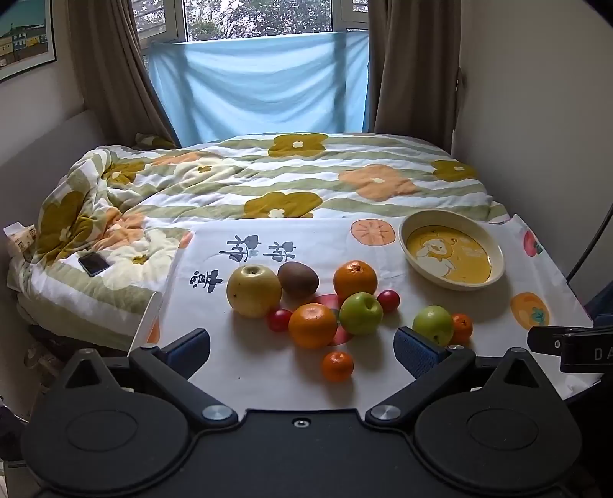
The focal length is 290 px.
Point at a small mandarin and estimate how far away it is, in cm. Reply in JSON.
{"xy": [337, 366], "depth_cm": 29.8}
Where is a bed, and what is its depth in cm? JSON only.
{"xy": [268, 180], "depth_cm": 105.1}
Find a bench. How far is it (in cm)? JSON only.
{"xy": [268, 375], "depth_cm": 31.9}
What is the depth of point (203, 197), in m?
0.994
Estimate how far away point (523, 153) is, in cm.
83.5
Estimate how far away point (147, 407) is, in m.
0.058
